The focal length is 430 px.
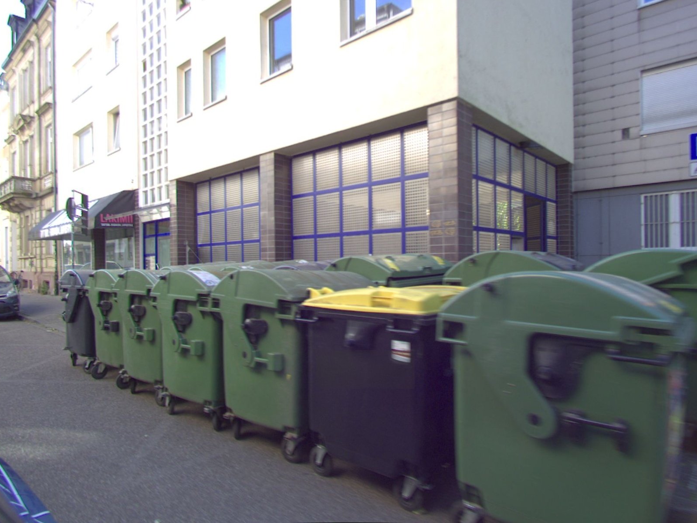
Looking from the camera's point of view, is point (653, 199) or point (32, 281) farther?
point (32, 281)

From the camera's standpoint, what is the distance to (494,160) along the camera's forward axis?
804 centimetres

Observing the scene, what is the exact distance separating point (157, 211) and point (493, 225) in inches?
389

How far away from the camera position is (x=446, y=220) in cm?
654

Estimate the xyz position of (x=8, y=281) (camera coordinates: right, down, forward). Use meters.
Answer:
(-10.41, 0.59, 13.33)

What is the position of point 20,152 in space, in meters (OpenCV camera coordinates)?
(-17.92, -5.76, 23.76)

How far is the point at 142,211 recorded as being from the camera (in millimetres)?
11849

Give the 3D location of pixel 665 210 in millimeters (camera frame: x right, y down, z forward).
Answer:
(7107, -1113, 9719)

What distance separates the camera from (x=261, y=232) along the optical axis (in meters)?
10.5

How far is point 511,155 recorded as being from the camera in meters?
8.52

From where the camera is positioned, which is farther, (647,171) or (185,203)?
(185,203)

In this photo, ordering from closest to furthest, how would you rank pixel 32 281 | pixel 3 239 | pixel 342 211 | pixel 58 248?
1. pixel 342 211
2. pixel 58 248
3. pixel 32 281
4. pixel 3 239

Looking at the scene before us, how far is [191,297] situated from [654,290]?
3345mm

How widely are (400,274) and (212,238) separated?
9026mm

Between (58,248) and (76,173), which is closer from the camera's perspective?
(76,173)

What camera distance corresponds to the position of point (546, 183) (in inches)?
400

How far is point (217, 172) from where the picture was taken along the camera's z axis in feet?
37.0

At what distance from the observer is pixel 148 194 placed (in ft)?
44.2

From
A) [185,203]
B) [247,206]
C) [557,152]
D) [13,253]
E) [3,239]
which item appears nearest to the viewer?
[557,152]

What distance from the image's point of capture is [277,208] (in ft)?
30.5

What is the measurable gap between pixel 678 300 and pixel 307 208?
314 inches

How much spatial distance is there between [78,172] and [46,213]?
16.6 feet

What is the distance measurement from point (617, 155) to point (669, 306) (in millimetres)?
10214
